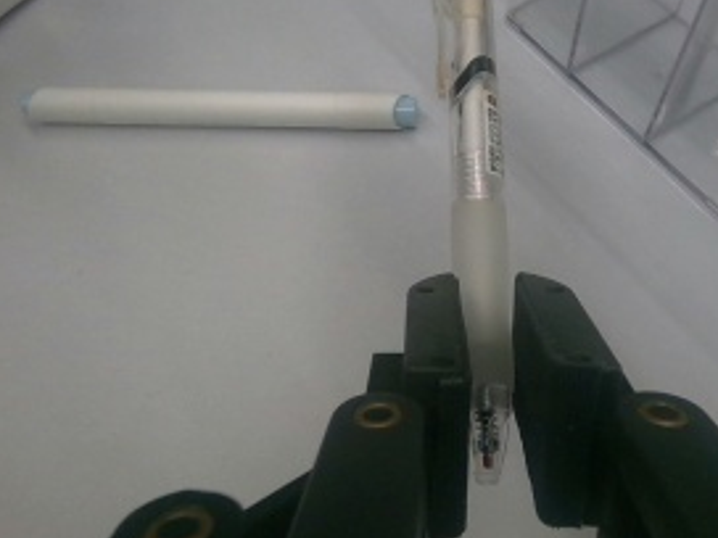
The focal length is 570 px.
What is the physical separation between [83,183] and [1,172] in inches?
1.29

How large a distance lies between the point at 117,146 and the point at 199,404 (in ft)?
0.36

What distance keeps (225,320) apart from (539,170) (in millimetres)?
117

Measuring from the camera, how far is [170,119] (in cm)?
21.9

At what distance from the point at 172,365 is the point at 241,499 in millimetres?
46

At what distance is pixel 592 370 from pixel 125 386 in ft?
0.48

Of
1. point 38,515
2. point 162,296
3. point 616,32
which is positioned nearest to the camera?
point 38,515

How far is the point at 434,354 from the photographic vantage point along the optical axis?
0.08 m

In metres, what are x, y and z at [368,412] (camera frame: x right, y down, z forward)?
(0.001, 0.018, 0.070)

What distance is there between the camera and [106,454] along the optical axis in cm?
16.8

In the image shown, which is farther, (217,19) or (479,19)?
(217,19)

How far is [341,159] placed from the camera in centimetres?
20.8

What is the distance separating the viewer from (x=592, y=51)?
21.7 cm

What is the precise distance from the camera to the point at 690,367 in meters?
0.16

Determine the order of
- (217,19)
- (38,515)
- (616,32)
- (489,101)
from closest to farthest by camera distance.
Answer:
(489,101)
(38,515)
(616,32)
(217,19)

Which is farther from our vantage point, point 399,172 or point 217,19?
point 217,19

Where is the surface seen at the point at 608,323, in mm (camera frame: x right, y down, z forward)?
(76, 16, 166)

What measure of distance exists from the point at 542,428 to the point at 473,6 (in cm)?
10.8

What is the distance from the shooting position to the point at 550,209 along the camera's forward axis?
0.19 m

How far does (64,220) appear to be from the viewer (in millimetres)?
210

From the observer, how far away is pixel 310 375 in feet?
0.56

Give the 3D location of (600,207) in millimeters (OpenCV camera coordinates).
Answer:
(81, -21, 186)

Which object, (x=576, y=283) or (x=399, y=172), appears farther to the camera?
(x=399, y=172)
